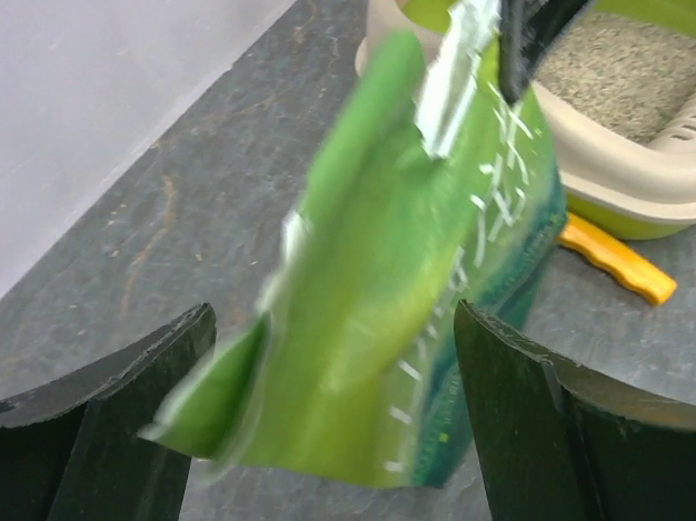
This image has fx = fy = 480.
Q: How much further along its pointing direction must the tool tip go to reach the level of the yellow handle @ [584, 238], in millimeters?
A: 177 millimeters along the approach axis.
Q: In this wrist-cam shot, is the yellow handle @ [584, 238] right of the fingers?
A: Yes
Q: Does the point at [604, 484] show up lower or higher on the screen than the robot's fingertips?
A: In the shot, the point at [604, 484] appears lower than the robot's fingertips.
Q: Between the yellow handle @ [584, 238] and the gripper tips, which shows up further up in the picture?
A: The yellow handle @ [584, 238] is further up in the picture.
